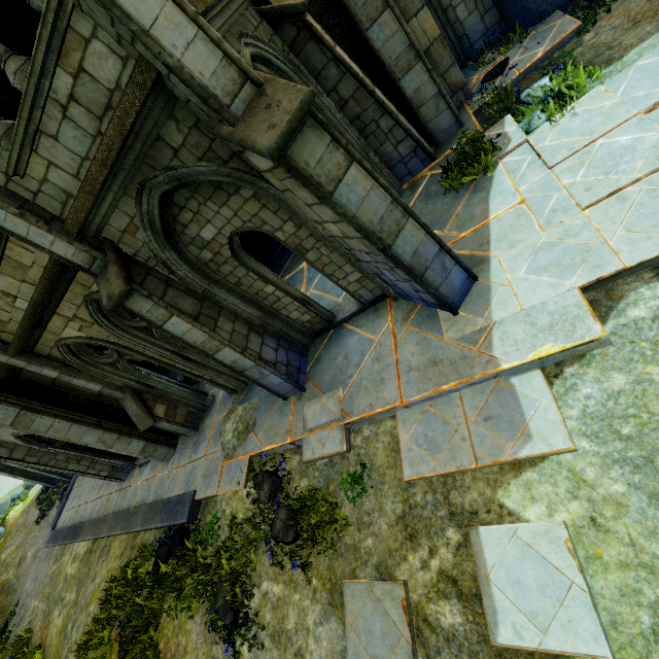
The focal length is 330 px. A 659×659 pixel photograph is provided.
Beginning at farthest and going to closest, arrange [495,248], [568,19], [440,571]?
[568,19], [495,248], [440,571]

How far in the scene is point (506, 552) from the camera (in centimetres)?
353

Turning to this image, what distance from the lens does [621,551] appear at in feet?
9.96

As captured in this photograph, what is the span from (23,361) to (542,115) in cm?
1220

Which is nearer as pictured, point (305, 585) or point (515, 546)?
point (515, 546)

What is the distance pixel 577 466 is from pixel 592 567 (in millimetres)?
900

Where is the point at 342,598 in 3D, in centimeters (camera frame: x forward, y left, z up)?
(477, -19, -390)

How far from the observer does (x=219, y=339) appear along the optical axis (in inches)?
240

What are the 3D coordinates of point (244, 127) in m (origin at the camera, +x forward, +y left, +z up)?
(3.57, 0.92, 2.19)

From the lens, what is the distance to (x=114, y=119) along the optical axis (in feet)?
12.1

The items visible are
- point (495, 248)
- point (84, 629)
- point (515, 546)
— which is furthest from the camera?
point (84, 629)

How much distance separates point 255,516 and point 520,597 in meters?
4.93

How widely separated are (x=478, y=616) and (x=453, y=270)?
4282mm

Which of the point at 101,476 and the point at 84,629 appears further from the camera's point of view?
the point at 101,476

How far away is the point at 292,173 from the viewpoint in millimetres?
3727

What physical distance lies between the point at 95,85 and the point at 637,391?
671 centimetres

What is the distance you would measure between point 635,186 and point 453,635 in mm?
5835

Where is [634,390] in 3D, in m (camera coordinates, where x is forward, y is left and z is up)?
(3.48, -3.22, -0.65)

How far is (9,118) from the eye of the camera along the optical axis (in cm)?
809

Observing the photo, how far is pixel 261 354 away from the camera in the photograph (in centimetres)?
671

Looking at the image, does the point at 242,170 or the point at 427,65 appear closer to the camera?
the point at 242,170

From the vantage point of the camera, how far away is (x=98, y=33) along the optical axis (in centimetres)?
328

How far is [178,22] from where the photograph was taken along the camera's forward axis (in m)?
3.14
